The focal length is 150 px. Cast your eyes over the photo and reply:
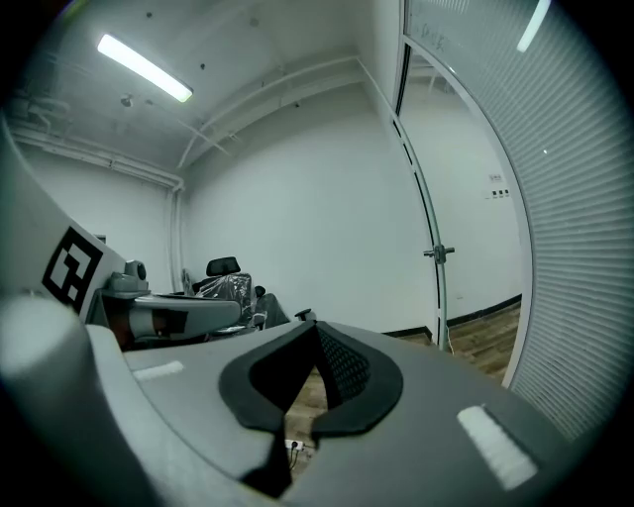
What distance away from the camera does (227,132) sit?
5.443ft

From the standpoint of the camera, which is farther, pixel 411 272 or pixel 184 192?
pixel 184 192

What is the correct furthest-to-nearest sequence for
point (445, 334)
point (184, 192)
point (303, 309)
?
point (184, 192) > point (303, 309) > point (445, 334)

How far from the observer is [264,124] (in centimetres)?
178.4

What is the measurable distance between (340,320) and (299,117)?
260.9 centimetres

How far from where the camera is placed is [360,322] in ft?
4.654

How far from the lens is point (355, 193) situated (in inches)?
56.09

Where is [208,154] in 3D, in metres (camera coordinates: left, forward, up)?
(2.021, 2.118, 1.790)

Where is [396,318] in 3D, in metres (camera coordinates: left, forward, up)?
(-0.776, 1.303, -0.658)

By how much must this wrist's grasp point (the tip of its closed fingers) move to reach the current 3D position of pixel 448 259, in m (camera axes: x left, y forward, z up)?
(-0.965, 0.789, -0.008)

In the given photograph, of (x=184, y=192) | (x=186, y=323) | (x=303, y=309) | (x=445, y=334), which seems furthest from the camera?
(x=184, y=192)

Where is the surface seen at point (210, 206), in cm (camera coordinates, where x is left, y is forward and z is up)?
(170.6, 203.2, 71.9)

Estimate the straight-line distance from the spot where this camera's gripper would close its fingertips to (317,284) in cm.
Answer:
146.2

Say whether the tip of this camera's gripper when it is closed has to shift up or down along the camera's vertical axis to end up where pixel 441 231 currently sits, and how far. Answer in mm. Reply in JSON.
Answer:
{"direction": "up", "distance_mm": 231}

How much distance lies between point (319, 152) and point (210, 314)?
6.135ft

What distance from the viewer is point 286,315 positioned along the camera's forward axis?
5.388ft

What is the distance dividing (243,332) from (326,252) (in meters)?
1.051

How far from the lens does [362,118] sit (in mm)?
1405

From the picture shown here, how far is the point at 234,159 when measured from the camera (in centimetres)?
192.1

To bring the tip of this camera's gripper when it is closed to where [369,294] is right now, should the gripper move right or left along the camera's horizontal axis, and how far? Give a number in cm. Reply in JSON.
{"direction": "right", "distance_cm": 51.4}

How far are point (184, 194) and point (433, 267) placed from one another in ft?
13.221

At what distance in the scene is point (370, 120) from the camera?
137.5 centimetres

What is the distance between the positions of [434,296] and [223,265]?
6.411ft

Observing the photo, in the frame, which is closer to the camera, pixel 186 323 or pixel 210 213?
pixel 186 323

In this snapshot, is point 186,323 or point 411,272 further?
point 411,272

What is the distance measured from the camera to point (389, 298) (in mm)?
1323

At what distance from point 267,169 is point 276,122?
82.3 cm
